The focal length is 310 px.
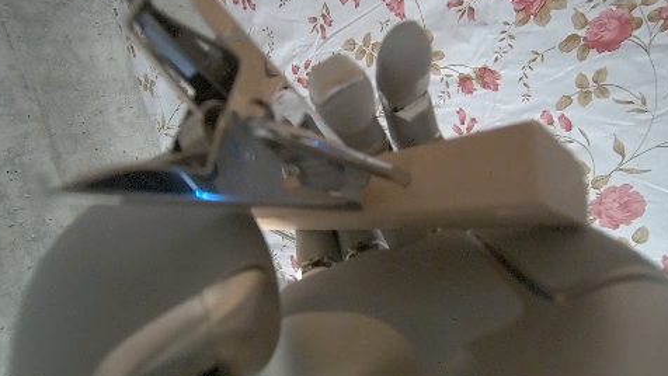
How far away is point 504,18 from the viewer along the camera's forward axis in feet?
1.468

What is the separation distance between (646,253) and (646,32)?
289 millimetres

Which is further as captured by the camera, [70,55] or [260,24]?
[70,55]

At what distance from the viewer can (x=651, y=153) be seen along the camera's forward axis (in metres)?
0.433

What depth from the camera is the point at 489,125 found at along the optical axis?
50.5 centimetres

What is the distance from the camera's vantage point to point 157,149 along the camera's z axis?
0.973m

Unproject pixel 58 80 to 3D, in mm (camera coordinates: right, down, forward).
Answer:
(-652, -234, 719)

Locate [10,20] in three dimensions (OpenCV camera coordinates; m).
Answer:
(-0.682, -0.325, 0.634)

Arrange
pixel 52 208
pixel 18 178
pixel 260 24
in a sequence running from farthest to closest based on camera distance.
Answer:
pixel 52 208 → pixel 18 178 → pixel 260 24

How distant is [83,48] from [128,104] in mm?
159

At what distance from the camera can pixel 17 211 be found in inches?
26.59

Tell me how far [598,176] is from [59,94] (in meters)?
1.090

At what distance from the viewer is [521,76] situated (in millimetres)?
463

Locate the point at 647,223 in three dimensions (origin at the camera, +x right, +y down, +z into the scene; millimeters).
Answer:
(453, 47, 461)

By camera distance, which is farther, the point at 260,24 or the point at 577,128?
the point at 260,24

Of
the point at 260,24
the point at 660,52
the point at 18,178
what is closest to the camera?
the point at 660,52

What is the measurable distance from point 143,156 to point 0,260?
382 mm

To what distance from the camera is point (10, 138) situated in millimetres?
652

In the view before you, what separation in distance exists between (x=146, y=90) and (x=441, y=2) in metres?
0.738

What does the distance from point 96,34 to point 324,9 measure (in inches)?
25.56

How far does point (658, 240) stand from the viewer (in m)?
0.462

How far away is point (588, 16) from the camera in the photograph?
1.346 feet

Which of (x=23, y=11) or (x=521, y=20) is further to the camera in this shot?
(x=23, y=11)
